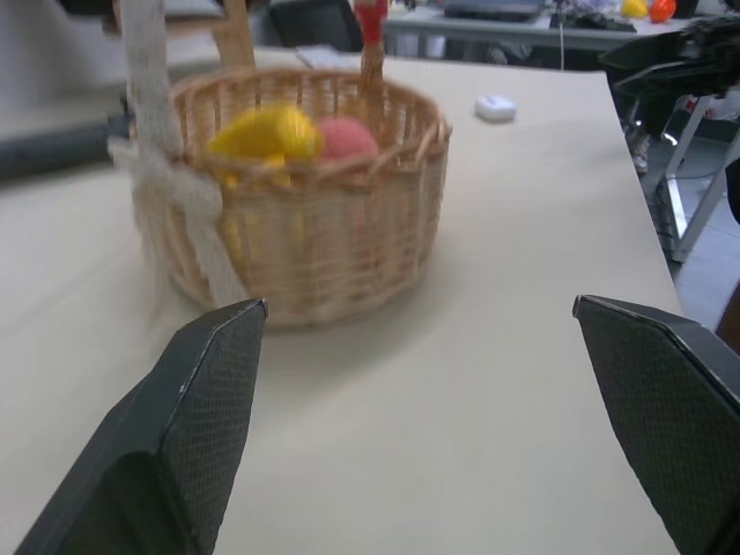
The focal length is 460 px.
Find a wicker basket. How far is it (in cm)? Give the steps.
Position in the image: (325, 239)
Endpoints: (139, 145), (438, 214)
Size in the image = sqrt((438 - 139)^2 + (214 - 145)^2) = 307 px
Physical size ≈ 16.6 cm
Depth = focal length * physical size / size in the image = 460 * 16.6 / 307 = 24.9 cm
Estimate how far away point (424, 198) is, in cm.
25.8
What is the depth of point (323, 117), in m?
0.38
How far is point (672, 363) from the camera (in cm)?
7.0
